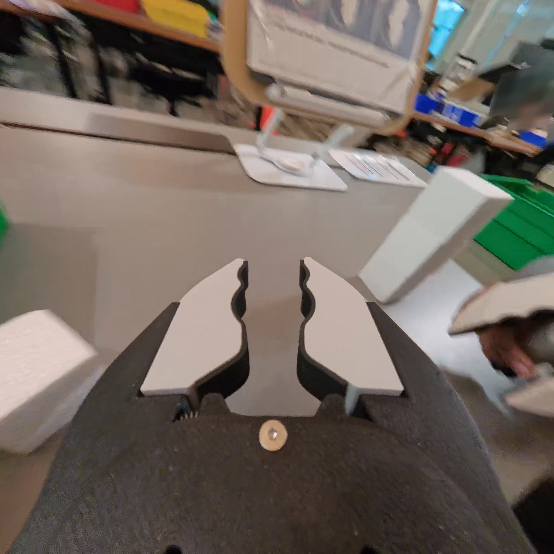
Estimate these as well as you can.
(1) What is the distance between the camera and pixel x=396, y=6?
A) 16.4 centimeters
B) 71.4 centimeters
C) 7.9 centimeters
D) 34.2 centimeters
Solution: D)
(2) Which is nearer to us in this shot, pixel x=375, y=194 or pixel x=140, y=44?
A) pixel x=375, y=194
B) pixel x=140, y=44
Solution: A)
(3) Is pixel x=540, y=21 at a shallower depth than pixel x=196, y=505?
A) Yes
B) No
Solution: B)
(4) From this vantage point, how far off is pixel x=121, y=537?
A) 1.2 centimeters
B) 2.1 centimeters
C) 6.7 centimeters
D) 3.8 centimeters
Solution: D)
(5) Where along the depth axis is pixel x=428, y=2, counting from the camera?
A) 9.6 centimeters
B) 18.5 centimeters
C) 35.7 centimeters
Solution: C)
